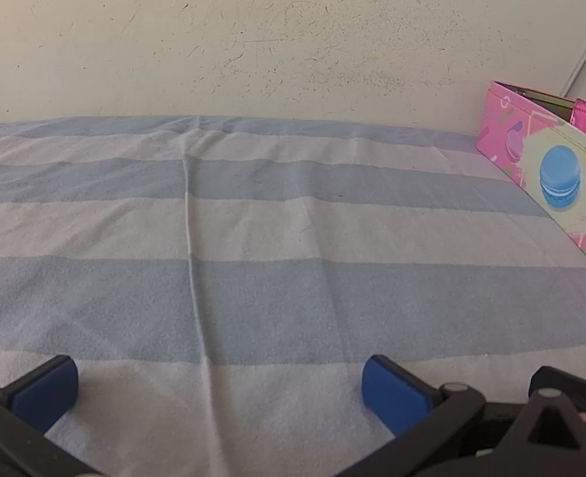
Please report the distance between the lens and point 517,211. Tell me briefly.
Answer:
0.290 meters from the camera.
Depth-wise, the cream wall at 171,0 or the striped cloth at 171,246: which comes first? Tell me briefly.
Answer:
It looks like the striped cloth is nearer.
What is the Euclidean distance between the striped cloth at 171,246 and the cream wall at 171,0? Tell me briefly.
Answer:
approx 0.260 meters
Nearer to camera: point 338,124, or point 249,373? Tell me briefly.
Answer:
point 249,373
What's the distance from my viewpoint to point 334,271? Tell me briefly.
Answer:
I'd say 0.207 meters.
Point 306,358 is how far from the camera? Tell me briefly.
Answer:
The camera is 0.161 meters from point 306,358.
